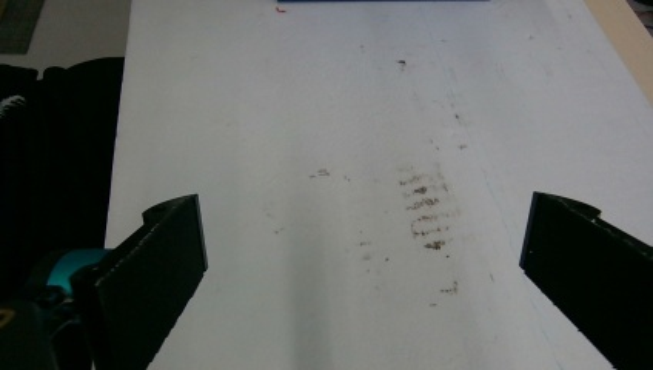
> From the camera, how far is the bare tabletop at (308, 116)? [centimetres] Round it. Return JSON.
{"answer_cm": 29}
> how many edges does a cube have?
twelve edges
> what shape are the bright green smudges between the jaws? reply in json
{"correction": "the smudges between the jaws are dark brown, not bright green", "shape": "short streaks stacked in rows, plus some specks"}
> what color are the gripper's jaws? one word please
black
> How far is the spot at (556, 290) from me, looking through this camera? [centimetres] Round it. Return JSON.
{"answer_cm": 8}
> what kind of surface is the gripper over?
a scuffed, whitish tabletop
